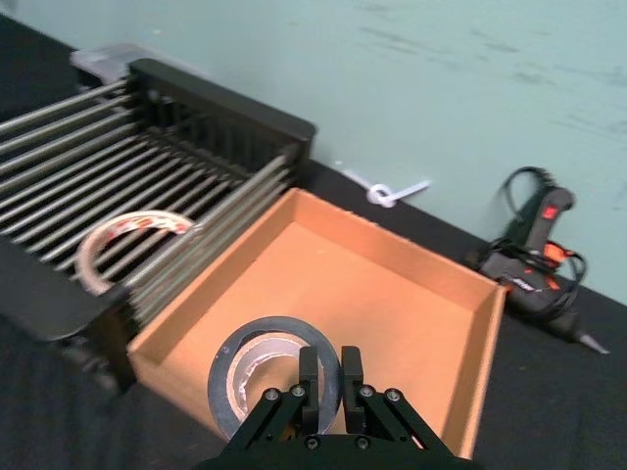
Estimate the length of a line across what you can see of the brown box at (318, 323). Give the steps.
Actual span ≈ 21.4 cm
Edges: (180, 295), (491, 358)
Apparent span = √((491 - 180)² + (358 - 295)²) = 317 px
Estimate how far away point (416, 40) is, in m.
0.335
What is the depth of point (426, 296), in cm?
34.2
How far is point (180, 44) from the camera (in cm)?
48.9
